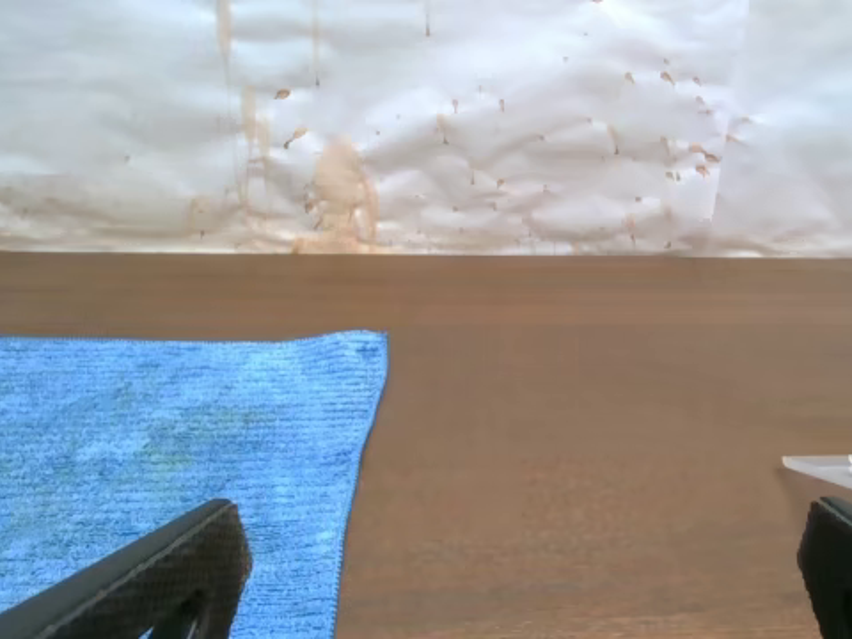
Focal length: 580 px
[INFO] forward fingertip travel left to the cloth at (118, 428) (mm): 202
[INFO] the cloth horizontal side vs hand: left
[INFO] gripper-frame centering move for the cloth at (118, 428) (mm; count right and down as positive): [-259, 145]
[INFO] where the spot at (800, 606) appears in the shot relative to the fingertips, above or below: below
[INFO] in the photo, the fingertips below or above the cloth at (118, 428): below
